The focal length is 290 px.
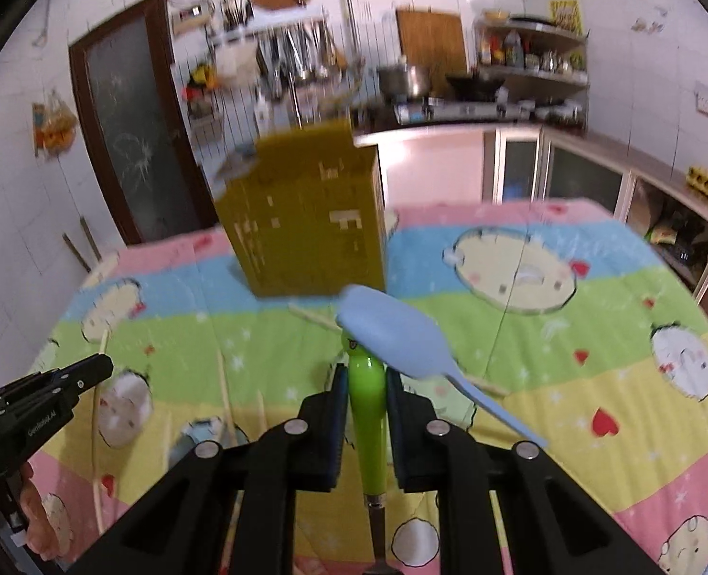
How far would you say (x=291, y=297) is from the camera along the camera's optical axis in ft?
1.04

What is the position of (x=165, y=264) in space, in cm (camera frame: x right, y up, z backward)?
(-32.3, 4.0, -42.7)

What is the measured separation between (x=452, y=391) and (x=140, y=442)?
283 mm

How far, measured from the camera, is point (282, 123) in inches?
51.40

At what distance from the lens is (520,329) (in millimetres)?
227

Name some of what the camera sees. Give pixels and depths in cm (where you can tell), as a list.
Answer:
- green-handled fork [367,392]: 10.7 cm
- blue spoon [388,335]

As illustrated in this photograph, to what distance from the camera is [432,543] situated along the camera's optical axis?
120 mm

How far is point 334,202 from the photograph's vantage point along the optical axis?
240mm

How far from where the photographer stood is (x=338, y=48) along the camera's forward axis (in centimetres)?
113.0

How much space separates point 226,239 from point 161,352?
0.22m

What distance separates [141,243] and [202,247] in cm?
146.7

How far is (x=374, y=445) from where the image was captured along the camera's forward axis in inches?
4.34

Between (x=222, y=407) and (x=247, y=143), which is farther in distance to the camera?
(x=247, y=143)

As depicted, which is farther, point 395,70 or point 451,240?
point 395,70

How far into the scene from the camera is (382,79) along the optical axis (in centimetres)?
107.4

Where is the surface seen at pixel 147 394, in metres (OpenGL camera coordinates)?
(-0.215, -0.109, -0.235)

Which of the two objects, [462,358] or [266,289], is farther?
[266,289]

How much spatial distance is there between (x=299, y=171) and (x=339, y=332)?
0.17 meters
